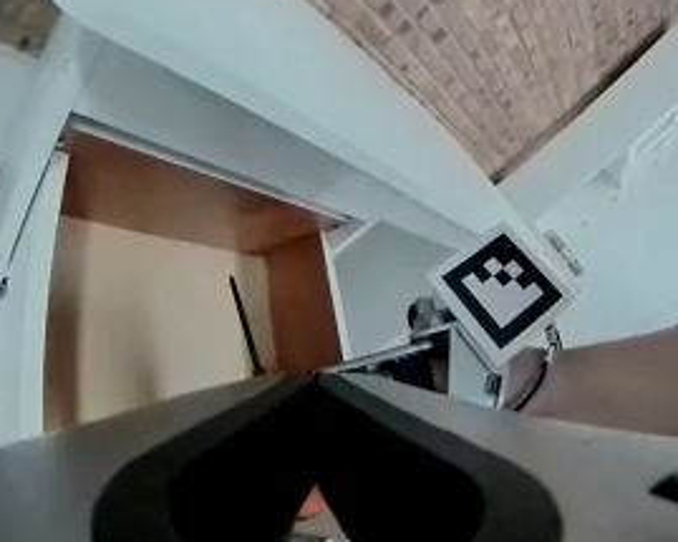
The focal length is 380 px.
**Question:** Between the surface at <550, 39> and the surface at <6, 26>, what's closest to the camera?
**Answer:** the surface at <6, 26>

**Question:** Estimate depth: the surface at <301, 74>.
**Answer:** 9.2 inches

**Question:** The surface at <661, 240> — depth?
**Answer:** 83.2 inches

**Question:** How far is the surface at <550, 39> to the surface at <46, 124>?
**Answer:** 57.0 inches

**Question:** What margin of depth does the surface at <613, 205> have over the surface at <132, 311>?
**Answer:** 76.7 inches

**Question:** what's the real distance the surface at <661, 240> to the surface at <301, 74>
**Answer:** 111.9 inches

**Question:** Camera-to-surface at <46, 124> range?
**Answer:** 6.8 inches

